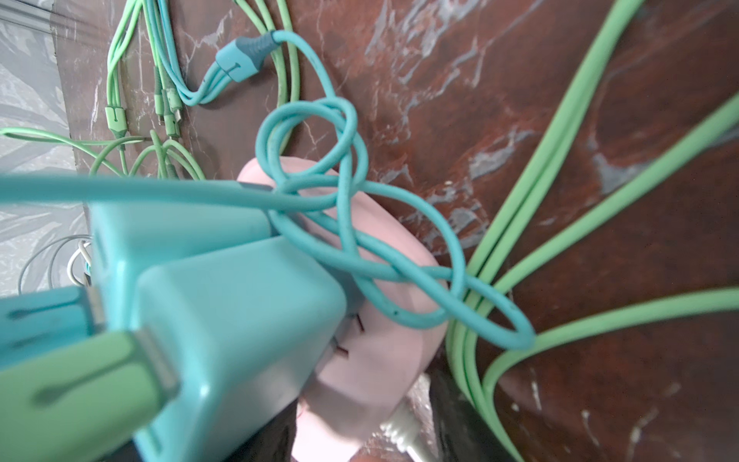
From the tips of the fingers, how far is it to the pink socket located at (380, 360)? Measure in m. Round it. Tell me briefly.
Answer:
The pink socket located at (380, 360) is located 0.02 m from the end effector's fingertips.
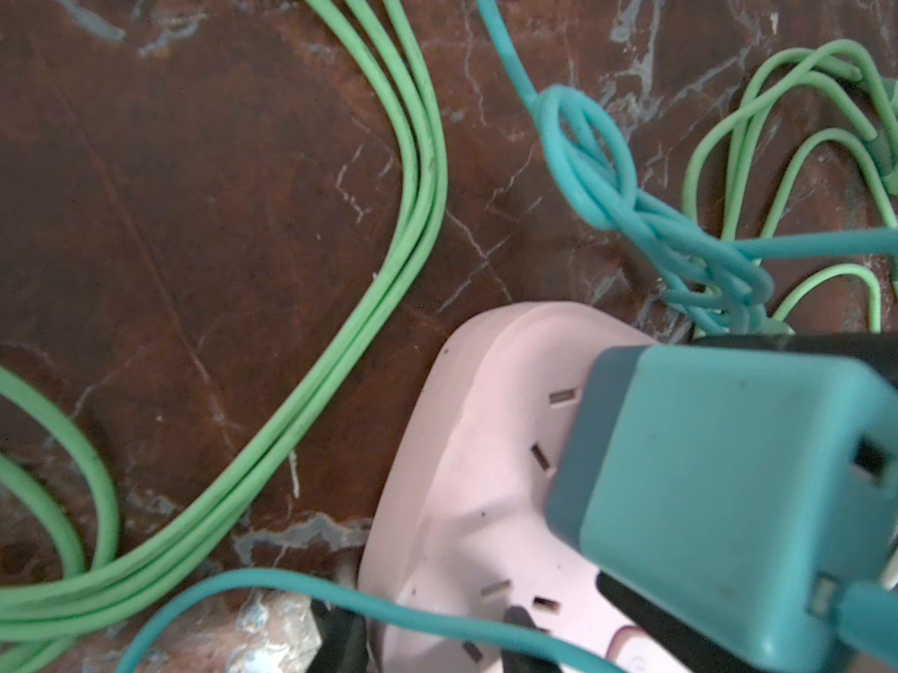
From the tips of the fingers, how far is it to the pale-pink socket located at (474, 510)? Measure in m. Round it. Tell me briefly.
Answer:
The pale-pink socket located at (474, 510) is located 0.03 m from the end effector's fingertips.
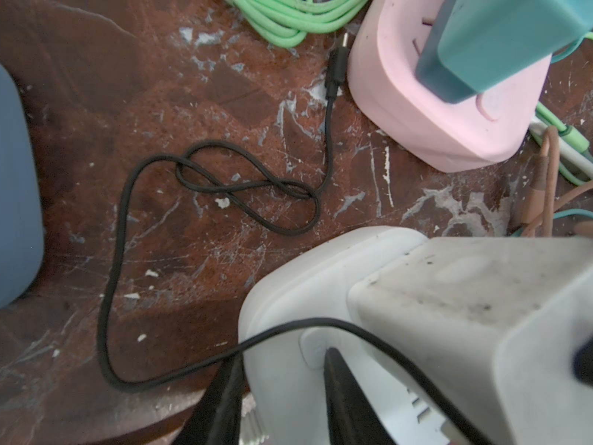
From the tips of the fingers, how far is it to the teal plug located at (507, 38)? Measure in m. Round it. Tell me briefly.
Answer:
The teal plug located at (507, 38) is located 0.13 m from the end effector's fingertips.
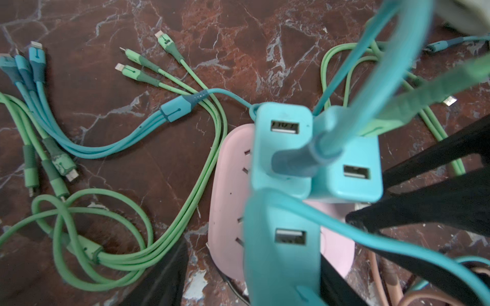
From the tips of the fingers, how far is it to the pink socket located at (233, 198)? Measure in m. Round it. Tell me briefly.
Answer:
The pink socket located at (233, 198) is located 0.03 m from the end effector's fingertips.
